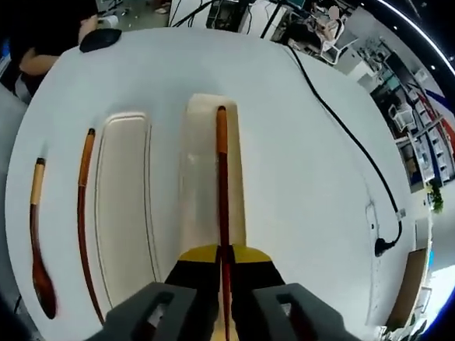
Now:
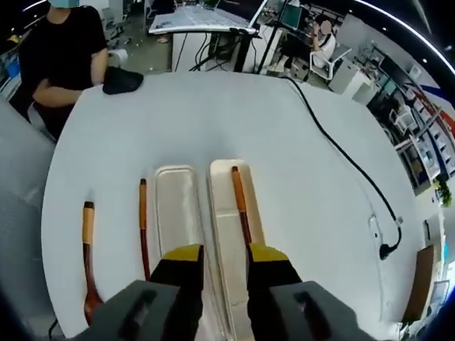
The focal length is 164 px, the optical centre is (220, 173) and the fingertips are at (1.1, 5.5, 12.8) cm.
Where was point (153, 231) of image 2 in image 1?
[92, 188]
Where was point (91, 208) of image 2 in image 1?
[42, 164]
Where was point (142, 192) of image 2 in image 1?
[88, 144]
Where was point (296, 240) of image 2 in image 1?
[279, 211]
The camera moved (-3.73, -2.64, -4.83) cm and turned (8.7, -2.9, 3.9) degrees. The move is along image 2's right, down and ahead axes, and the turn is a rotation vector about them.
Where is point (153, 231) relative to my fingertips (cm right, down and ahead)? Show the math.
Same point in image 1: (92, 188)
Lens distortion: too large to triangulate
Depth: about 17.3 cm
Right of the camera: about -7.9 cm
Down from the camera: about 6.8 cm
Offset = (right, down, depth) - fingertips = (-7.9, 6.8, 17.3) - (1.1, 5.5, 12.8) = (-9.0, 1.3, 4.5) cm
Between the fingers? no
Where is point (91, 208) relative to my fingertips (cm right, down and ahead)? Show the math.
Same point in image 1: (42, 164)
Lens distortion: too large to triangulate
Depth: about 16.0 cm
Right of the camera: about -16.7 cm
Down from the camera: about 4.4 cm
Offset = (right, down, depth) - fingertips = (-16.7, 4.4, 16.0) - (1.1, 5.5, 12.8) = (-17.8, -1.1, 3.2) cm
Between the fingers? no
